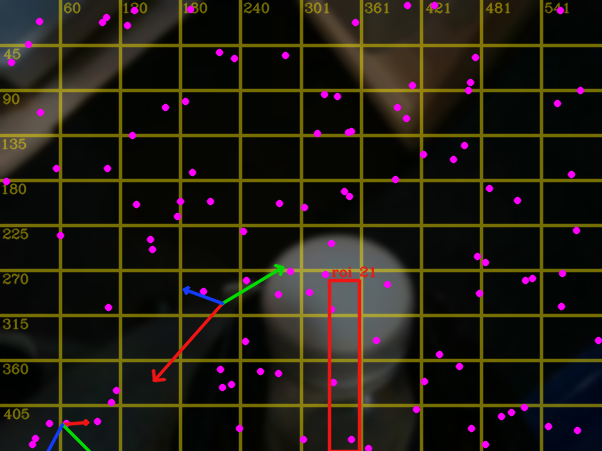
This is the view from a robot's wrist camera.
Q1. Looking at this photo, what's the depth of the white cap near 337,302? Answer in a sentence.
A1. The depth is 8 centimeters.

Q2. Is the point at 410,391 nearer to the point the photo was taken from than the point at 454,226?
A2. yes

